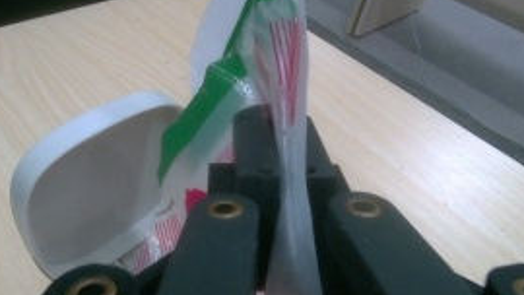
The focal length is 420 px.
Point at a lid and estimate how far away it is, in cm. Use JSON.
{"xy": [84, 177], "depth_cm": 14.9}
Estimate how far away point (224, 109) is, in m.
0.134
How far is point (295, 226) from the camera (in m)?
0.077
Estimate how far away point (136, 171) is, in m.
0.173
